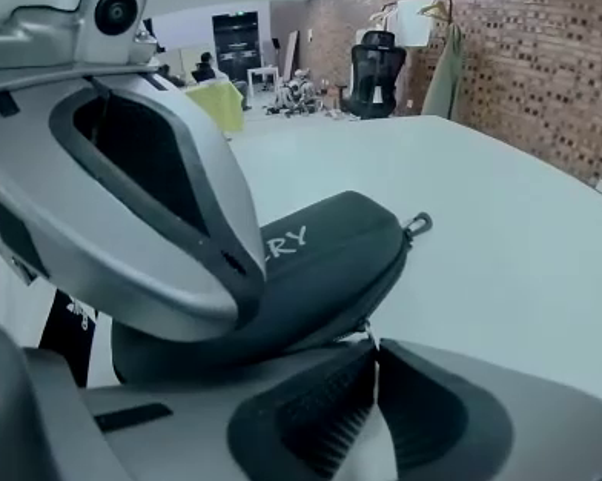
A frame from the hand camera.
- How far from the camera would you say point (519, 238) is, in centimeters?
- 15.4 centimeters, roughly.
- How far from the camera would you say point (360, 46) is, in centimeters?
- 146.7 centimeters, roughly.
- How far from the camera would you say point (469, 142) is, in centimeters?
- 33.0 centimeters, roughly.
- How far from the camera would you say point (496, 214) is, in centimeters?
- 18.4 centimeters, roughly.
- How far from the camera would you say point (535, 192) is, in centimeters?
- 19.7 centimeters, roughly.
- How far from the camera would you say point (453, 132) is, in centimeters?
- 36.8 centimeters, roughly.
